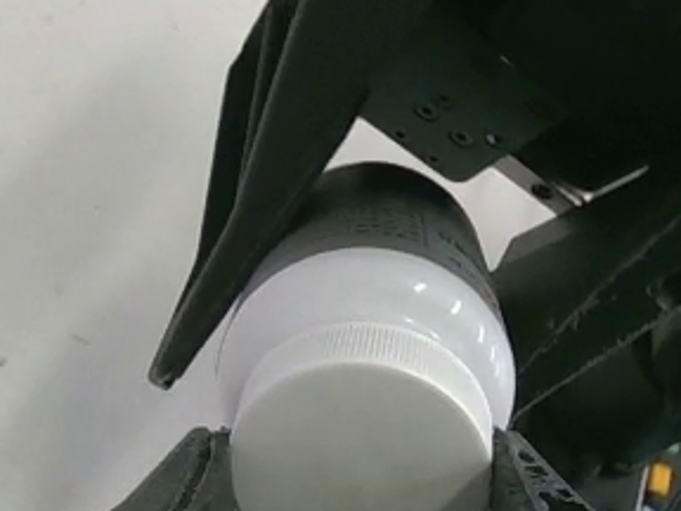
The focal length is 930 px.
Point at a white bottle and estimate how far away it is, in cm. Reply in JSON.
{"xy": [362, 353], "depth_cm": 12.9}
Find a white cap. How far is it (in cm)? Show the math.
Location: (362, 422)
Edges: (232, 451), (490, 451)
Size in the image = 490 - 232 = 258 px
Real size: about 3.6 cm
Distance = focal length * real size / size in the image = 930 * 3.6 / 258 = 13.0 cm
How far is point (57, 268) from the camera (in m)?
0.345
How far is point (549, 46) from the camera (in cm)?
16.6
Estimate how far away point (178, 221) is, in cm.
38.1
